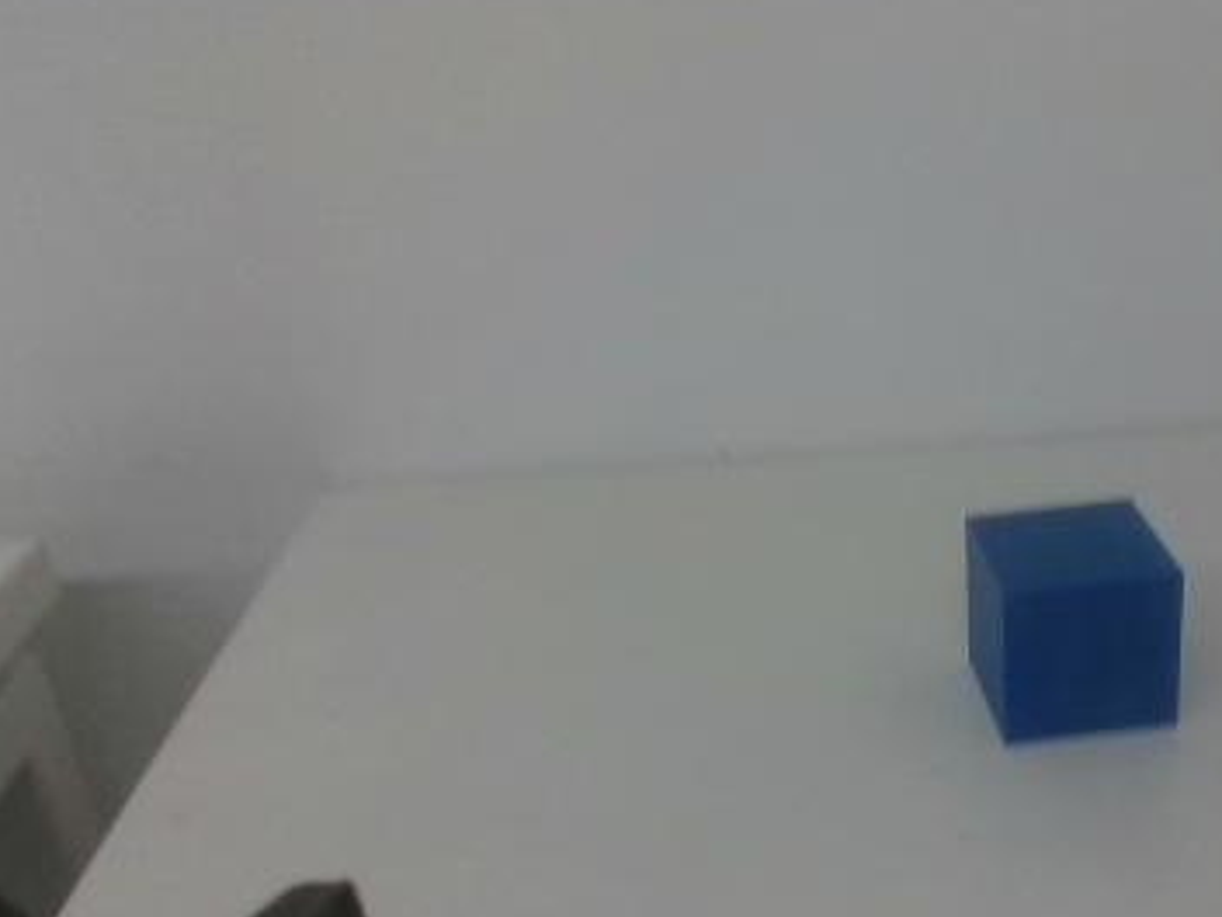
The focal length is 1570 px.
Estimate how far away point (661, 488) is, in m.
0.639
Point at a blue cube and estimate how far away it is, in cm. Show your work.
Position in the image: (1070, 564)
Edges: (1064, 510), (1089, 731)
Size in the image = sqrt((1089 - 1064)**2 + (731 - 510)**2) = 222 px
Physical size ~ 6.4 cm
Distance = focal length * physical size / size in the image = 1570 * 6.4 / 222 = 45.3 cm
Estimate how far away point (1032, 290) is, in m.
0.623
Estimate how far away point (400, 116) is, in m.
0.591
